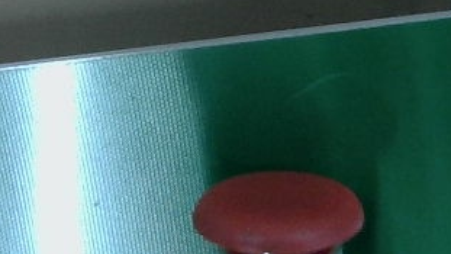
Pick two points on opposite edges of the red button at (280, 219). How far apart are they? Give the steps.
Actual size ≈ 4.1 cm
Opposite edges: (193, 219), (363, 219)
Size in pixels = 363 - 193 = 170 px
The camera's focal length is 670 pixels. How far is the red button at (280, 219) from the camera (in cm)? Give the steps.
Depth = focal length × actual size / size in pixels = 670 × 4.1 / 170 = 16.2 cm
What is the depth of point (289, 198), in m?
0.162
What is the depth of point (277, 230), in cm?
15.2
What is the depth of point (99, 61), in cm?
17.6
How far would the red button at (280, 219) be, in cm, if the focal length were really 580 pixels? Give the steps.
Depth = focal length × actual size / size in pixels = 580 × 4.1 / 170 = 14.0 cm
